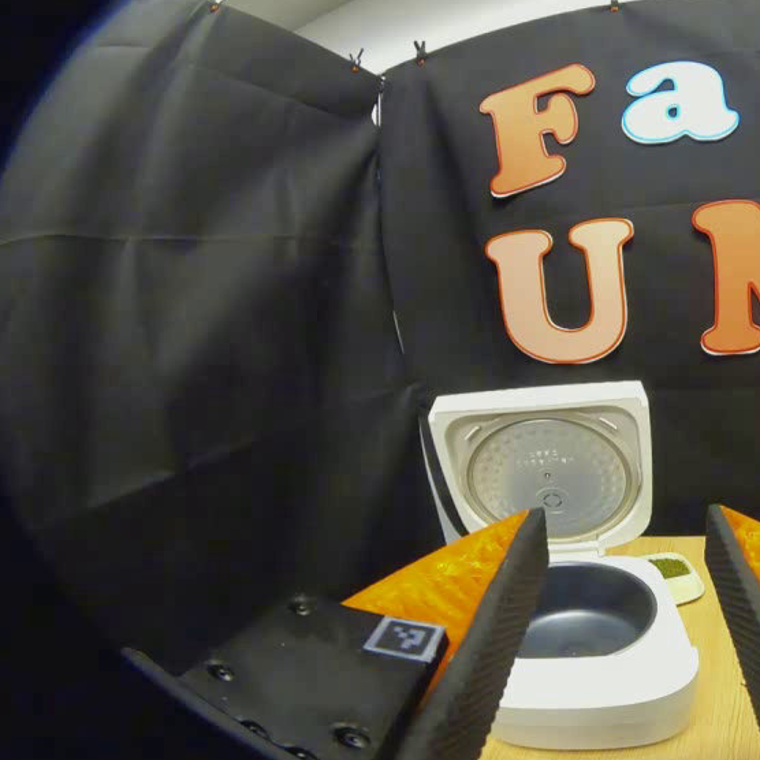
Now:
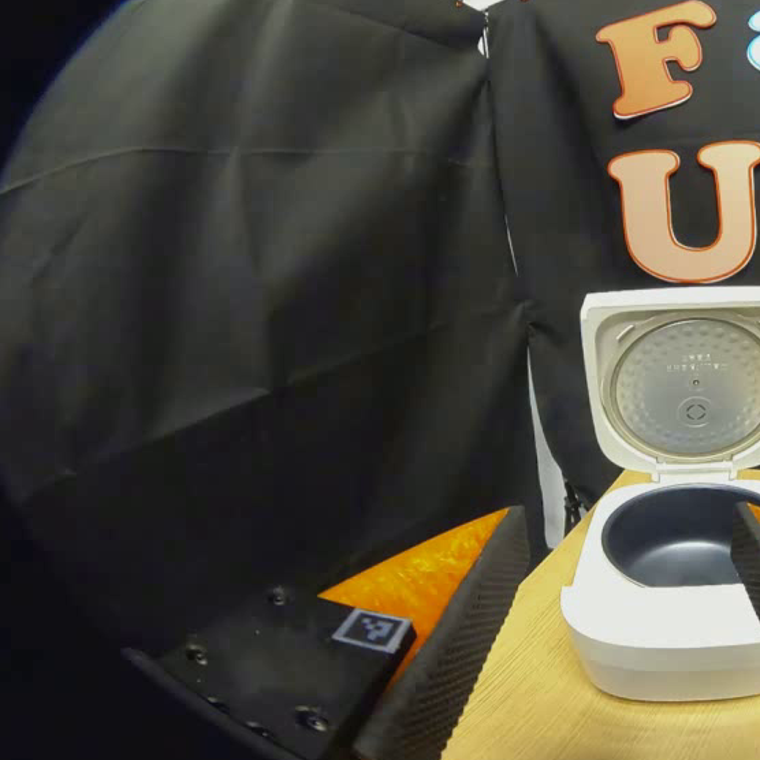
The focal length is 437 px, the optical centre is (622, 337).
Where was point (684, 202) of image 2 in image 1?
[557, 284]
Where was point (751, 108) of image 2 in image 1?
[622, 181]
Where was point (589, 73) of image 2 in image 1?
[471, 147]
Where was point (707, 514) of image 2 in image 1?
[581, 586]
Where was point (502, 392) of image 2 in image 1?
[396, 471]
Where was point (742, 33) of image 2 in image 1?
[620, 99]
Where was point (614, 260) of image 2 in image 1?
[495, 341]
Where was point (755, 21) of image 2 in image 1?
[633, 84]
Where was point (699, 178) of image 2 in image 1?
[571, 258]
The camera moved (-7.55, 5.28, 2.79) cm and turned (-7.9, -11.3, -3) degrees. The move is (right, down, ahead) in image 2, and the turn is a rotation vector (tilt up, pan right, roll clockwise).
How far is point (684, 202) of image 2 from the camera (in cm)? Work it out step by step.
Match in image 1: (557, 284)
Lens distortion: too large to triangulate
Depth by eye ≈ 82.3 cm
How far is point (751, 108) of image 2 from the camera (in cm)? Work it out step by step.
Match in image 1: (622, 181)
Lens distortion: too large to triangulate
Depth by eye ≈ 70.4 cm
